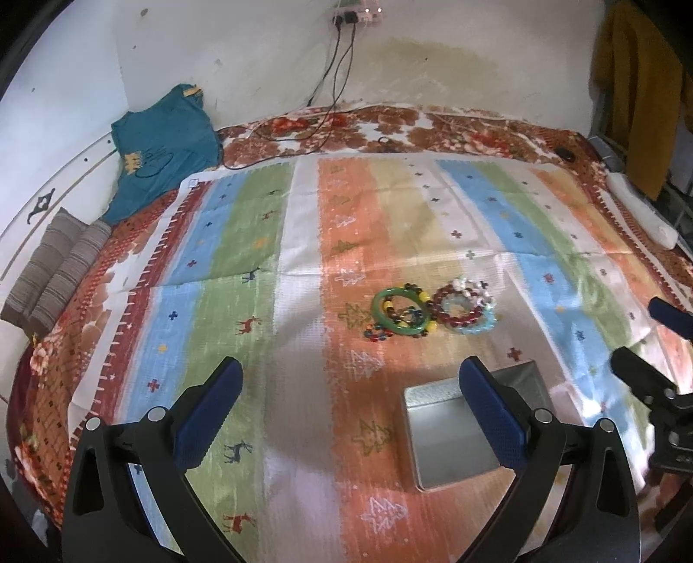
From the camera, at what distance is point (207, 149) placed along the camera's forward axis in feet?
2.166

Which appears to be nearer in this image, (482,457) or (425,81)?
(482,457)

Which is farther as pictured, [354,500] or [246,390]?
[246,390]

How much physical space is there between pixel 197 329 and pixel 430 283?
0.327 m

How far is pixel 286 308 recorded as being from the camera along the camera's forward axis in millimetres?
334

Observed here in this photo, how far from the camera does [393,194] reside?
51.0cm

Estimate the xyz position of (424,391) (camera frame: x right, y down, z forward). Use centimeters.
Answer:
(6.3, 9.1, 21.1)

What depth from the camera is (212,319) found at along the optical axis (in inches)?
12.76

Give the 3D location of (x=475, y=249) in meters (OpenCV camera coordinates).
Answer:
(0.200, -0.059, 0.392)

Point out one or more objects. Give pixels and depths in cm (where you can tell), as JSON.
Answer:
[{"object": "teal garment", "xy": [164, 143], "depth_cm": 61.6}, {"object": "red bead bracelet", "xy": [459, 308]}, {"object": "green bangle", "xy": [396, 314]}, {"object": "open silver tin", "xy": [450, 437], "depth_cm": 22.0}, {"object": "striped cloth", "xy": [260, 225], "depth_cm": 45.5}]

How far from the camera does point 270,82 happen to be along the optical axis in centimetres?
71.5

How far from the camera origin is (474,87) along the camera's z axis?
727mm

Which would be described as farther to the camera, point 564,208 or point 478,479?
point 564,208

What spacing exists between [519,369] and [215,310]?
0.375 meters

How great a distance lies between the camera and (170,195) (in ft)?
1.924

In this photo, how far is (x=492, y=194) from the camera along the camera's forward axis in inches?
20.64

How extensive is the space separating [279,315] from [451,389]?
0.722ft

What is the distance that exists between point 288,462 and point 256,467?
0.033 meters
